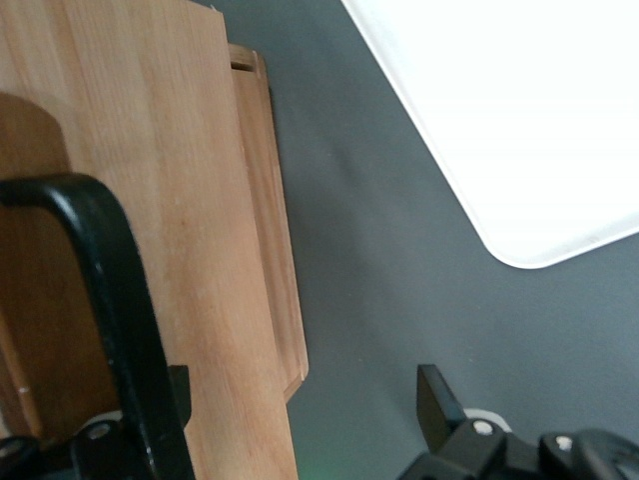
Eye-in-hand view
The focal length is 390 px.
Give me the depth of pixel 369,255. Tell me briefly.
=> Depth: 37.2 cm.
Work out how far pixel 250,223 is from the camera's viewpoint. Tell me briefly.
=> Maybe 21.0 cm.
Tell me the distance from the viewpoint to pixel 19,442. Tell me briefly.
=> Roughly 9.4 cm from the viewpoint.
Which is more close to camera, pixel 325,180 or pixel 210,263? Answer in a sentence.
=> The closer one is pixel 210,263.
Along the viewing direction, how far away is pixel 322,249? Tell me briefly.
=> Roughly 39.4 cm.
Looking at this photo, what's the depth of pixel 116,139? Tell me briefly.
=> Somewhere near 14.0 cm.
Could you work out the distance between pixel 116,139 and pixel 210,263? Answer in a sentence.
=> The distance is about 6.8 cm.
